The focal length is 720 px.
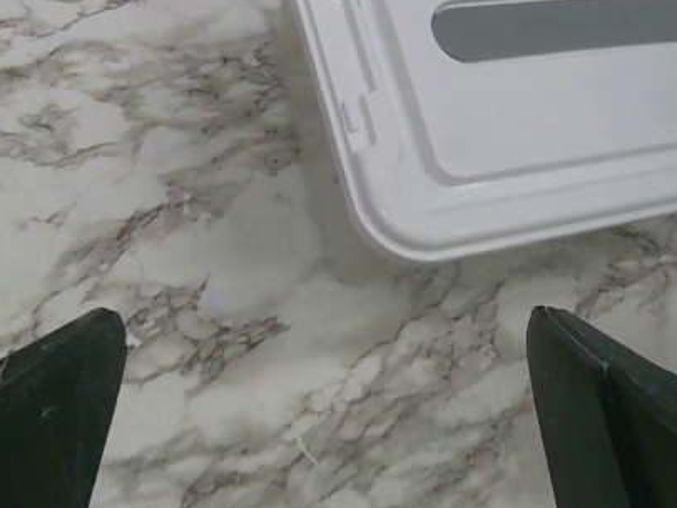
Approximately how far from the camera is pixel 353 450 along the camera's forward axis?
1.431 feet

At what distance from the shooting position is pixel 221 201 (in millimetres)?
461

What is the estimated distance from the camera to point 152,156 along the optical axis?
45.8cm

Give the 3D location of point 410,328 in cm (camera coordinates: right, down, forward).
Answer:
(4.7, 4.8, 46.8)

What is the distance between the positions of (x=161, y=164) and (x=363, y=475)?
0.228 m

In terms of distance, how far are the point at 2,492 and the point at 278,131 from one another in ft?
1.320

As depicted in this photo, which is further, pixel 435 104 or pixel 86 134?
pixel 86 134

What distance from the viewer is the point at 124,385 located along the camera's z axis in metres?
0.415

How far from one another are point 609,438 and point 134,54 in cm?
43.9

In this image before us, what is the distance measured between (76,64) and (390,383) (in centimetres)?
28.4

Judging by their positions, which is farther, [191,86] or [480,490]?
[191,86]

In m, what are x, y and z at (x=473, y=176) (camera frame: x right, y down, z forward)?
(0.063, -0.036, 0.332)

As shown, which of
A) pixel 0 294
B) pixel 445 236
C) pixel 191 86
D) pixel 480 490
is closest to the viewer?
pixel 445 236

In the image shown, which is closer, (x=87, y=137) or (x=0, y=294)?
(x=0, y=294)

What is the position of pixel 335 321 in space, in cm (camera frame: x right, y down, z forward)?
(-0.2, 4.2, 45.6)

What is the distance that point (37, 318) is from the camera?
16.30 inches

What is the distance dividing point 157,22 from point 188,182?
11.7cm

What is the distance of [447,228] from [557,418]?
0.195m

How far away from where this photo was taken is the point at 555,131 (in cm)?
35.1

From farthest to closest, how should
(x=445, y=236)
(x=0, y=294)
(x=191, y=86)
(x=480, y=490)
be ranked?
(x=191, y=86)
(x=480, y=490)
(x=0, y=294)
(x=445, y=236)

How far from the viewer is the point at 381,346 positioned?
1.506ft

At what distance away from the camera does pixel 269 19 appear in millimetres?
508

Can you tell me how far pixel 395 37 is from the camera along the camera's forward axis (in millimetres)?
340
